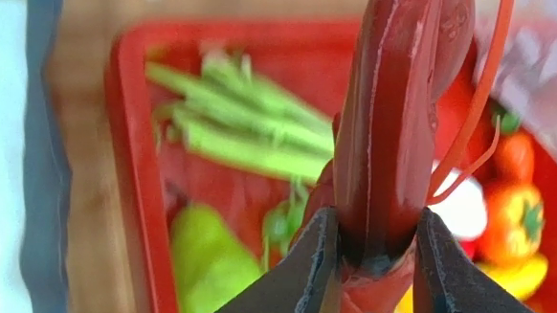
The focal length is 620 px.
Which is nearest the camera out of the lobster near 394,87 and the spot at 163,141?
lobster near 394,87
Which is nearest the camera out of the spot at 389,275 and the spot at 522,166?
spot at 389,275
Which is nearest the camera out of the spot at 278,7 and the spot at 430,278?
spot at 430,278
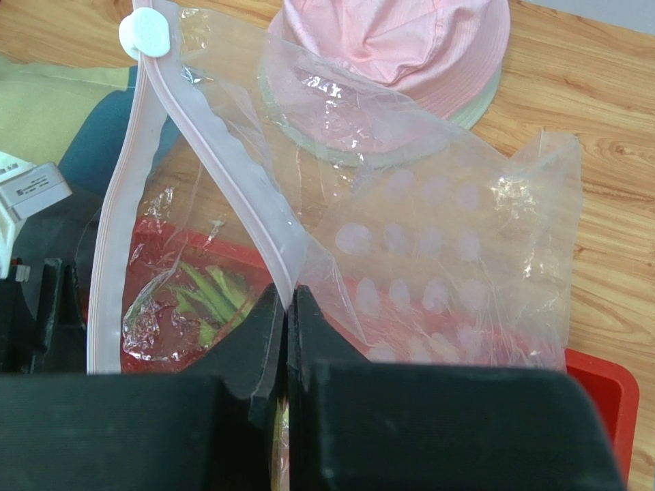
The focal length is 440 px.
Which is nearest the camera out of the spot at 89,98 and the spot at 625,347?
spot at 89,98
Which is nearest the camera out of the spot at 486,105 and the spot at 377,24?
spot at 377,24
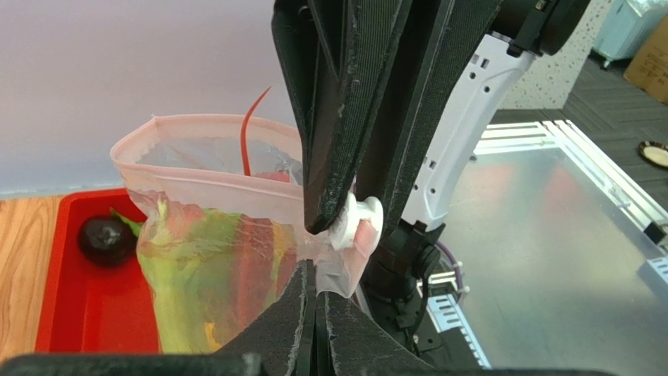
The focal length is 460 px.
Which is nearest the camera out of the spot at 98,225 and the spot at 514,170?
spot at 98,225
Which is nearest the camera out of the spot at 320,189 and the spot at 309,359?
spot at 309,359
